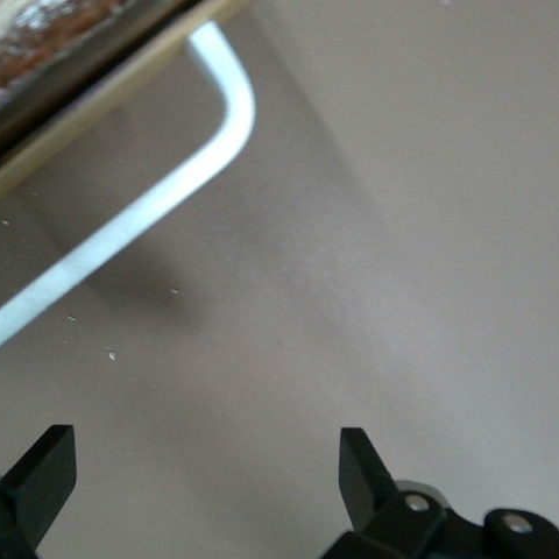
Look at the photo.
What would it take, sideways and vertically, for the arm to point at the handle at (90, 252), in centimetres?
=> left 2.8, then up 7.4
